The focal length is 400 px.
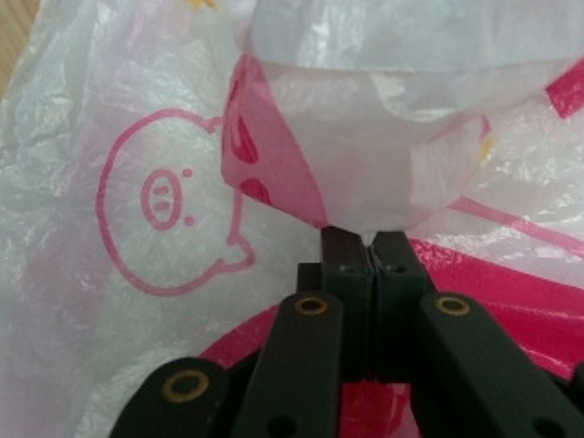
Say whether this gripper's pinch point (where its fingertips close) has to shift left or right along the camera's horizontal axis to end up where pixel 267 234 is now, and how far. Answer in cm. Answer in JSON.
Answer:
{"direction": "left", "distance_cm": 2.3}

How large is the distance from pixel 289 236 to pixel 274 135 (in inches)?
1.04

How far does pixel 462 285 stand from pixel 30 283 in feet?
0.403

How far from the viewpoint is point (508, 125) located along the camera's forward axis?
0.099 m

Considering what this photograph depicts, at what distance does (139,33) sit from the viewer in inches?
4.70

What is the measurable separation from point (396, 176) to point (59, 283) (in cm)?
10.4

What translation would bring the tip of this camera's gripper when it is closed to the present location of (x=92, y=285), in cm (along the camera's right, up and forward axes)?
(-7.7, -1.4, 1.3)

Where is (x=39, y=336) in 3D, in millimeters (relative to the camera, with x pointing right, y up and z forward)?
(-75, -35, 123)

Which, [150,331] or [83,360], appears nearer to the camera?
[150,331]

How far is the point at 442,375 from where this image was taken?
6.1 cm

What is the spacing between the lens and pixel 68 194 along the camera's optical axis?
126mm

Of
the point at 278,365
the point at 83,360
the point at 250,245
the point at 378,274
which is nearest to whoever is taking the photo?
the point at 278,365

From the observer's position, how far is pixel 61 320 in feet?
0.405

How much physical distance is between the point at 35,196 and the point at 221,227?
0.065 m

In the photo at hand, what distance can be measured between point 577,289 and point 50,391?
147 millimetres

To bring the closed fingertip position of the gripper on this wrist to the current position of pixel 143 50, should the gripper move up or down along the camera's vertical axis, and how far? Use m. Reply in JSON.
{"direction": "up", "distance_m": 0.054}

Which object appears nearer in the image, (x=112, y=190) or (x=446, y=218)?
(x=446, y=218)

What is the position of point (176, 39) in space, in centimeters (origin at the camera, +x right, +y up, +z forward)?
(-3.1, 4.9, 10.9)

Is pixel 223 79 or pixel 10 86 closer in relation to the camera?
pixel 223 79

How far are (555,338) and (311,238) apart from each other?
62 millimetres

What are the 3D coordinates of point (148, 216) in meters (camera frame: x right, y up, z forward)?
(-0.043, 0.001, 0.125)

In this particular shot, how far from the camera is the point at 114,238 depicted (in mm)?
126

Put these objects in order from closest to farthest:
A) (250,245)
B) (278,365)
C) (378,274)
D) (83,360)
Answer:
(278,365) < (378,274) < (250,245) < (83,360)

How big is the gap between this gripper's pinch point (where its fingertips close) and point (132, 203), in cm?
6.9

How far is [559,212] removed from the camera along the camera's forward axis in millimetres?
93

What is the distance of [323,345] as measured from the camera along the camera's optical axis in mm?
61

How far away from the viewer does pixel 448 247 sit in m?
0.097
